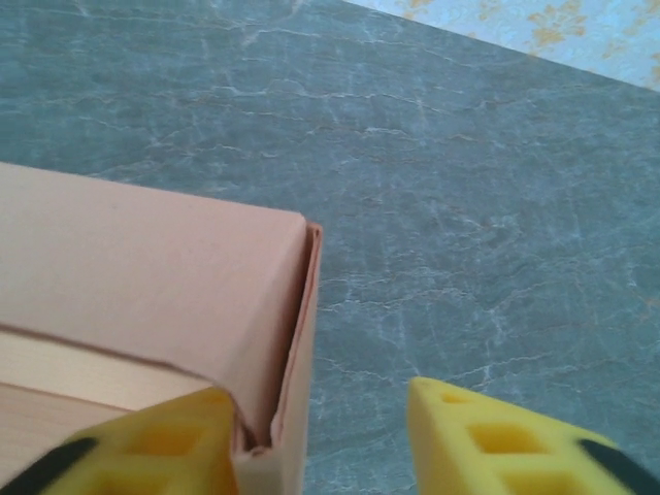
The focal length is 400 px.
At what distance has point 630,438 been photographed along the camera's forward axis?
29.8 cm

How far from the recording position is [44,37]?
323 mm

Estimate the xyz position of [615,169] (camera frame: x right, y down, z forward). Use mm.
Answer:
(280, -74, 398)

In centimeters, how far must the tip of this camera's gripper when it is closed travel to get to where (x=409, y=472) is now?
20.7

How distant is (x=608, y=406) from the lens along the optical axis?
30.4 cm

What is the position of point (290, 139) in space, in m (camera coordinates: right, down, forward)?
(-0.036, -0.086, 0.334)

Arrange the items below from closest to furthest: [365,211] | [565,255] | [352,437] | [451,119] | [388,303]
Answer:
[352,437] < [388,303] < [365,211] < [565,255] < [451,119]

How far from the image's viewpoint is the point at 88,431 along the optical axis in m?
0.066

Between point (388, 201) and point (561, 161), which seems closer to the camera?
point (388, 201)

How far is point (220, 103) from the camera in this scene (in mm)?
333

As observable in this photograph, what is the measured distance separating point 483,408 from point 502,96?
1.315 feet

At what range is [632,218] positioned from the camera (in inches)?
14.90

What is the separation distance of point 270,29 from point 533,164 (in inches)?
10.92

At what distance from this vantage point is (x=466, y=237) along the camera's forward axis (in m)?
0.334

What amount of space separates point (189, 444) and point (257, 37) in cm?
37.5

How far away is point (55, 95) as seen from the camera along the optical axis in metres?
0.306

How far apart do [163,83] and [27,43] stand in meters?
0.107

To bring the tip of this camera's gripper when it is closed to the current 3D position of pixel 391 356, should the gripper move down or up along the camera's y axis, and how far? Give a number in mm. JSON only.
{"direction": "down", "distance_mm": 44}

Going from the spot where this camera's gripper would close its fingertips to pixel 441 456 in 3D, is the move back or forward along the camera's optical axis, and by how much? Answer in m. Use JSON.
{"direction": "back", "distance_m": 0.027}

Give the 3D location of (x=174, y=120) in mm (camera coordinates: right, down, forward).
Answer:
(-127, -99, 319)

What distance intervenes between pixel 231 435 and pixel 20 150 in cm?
31.7

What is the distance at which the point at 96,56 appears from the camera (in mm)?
326

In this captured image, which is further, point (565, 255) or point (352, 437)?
point (565, 255)

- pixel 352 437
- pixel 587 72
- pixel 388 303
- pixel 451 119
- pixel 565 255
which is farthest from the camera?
pixel 587 72

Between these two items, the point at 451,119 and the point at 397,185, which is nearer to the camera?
the point at 397,185

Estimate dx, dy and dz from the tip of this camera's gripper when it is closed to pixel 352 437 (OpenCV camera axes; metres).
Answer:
(0.011, 0.091, 0.167)

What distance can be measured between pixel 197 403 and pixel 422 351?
23.7 centimetres
